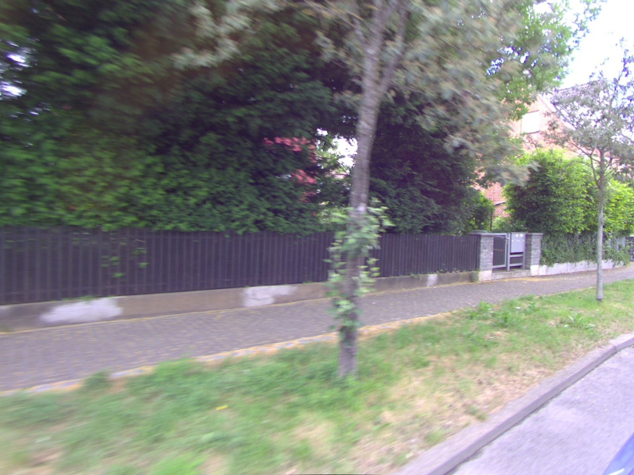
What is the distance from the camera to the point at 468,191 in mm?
32015

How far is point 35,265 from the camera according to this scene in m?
4.82

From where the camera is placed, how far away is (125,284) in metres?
5.33

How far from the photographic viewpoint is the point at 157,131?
5725 mm

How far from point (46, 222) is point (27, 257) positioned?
1.62 ft

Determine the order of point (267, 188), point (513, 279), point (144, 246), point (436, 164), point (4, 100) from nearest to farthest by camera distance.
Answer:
1. point (4, 100)
2. point (144, 246)
3. point (267, 188)
4. point (436, 164)
5. point (513, 279)

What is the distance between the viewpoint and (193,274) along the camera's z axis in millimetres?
5822

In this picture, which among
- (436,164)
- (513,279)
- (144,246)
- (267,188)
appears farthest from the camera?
(513,279)

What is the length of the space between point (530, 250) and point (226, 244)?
10.2m

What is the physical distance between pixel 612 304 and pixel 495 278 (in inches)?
128

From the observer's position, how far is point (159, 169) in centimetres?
559

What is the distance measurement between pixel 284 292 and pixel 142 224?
247cm

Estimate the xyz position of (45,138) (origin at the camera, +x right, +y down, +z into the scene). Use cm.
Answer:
(-333, -117, 498)

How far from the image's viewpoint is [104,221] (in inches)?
204

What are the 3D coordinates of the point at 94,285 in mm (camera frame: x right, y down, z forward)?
(-2876, 606, 5253)

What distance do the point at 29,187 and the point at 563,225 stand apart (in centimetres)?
1320

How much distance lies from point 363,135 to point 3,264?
4.35 meters

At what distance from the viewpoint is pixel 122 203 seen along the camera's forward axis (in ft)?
17.0

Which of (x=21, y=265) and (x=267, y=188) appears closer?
(x=21, y=265)

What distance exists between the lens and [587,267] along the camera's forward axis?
1414 cm

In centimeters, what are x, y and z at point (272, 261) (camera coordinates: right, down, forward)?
(-75, 39, 660)

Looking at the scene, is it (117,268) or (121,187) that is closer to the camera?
(121,187)

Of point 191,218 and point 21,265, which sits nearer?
point 21,265
